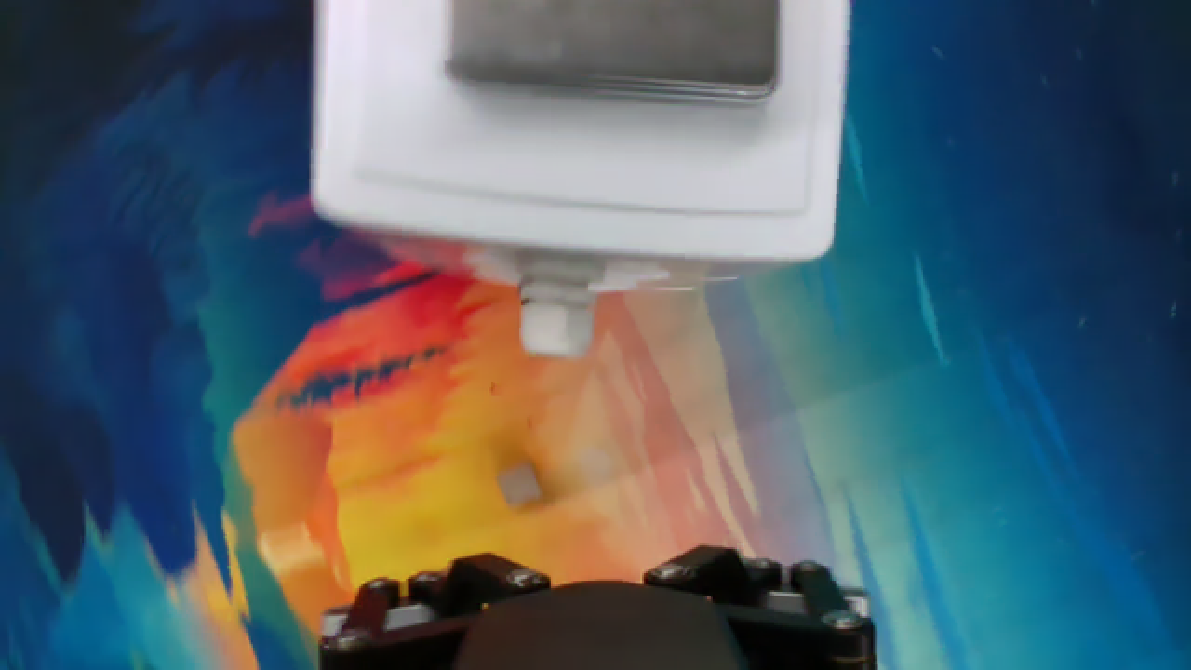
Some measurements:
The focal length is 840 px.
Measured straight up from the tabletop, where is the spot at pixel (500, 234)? 19.7 cm
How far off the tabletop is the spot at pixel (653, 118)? 20.0 cm
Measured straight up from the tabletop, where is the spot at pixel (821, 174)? 19.9 cm
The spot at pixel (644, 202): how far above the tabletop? 19.8 cm
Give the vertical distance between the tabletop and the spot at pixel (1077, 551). 0.0 cm
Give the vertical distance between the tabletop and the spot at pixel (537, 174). 19.9 cm
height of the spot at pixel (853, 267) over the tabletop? 0.0 cm
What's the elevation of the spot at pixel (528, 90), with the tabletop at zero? 20.2 cm
